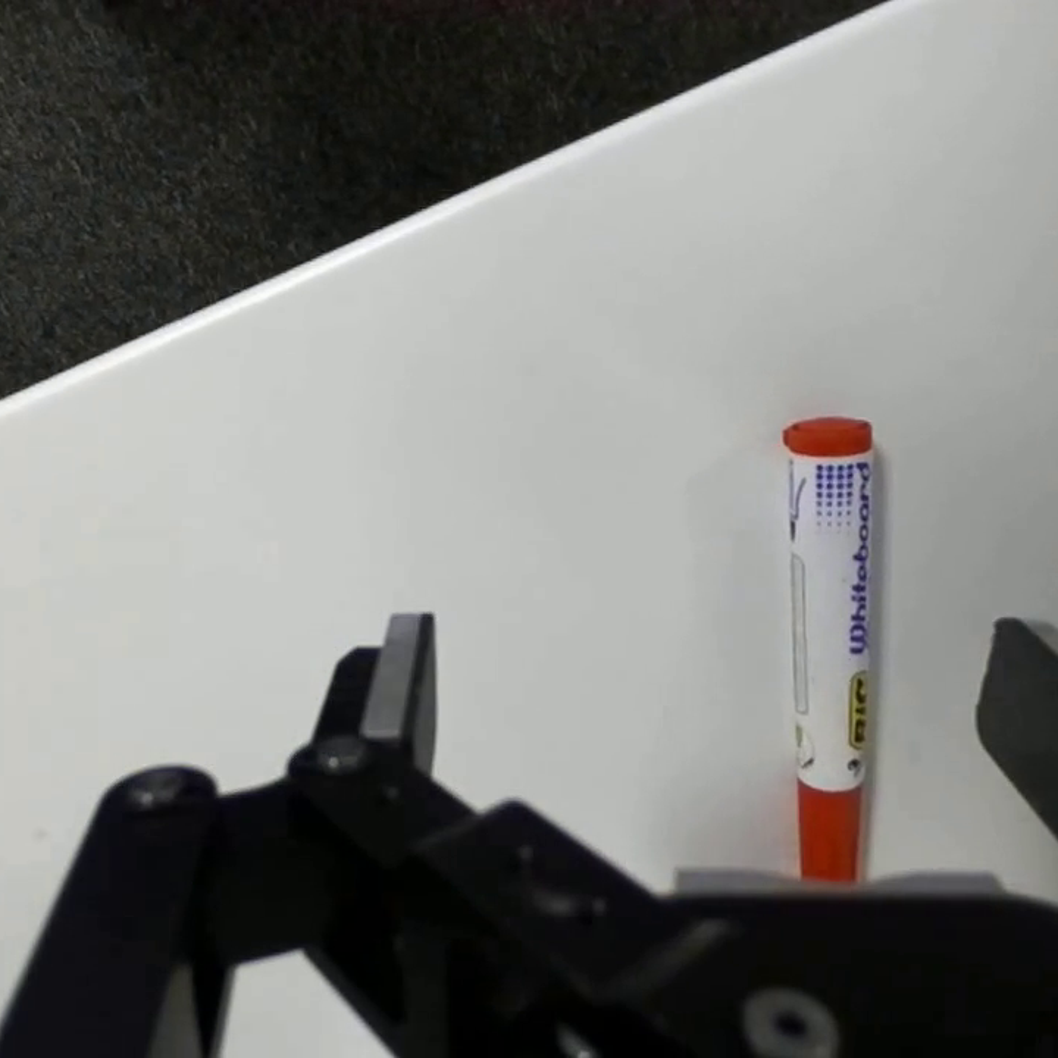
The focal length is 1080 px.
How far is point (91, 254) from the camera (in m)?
1.10
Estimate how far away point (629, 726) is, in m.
0.29
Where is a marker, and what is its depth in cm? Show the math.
Location: (832, 443)
Endpoints: (793, 651), (870, 648)
Size in pixels = sqrt((870 - 793)**2 + (651 - 648)**2) = 77 px
Real size ~ 1.9 cm
Depth = focal length * real size / size in pixels = 1080 * 1.9 / 77 = 26.6 cm
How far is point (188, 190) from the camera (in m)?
1.08
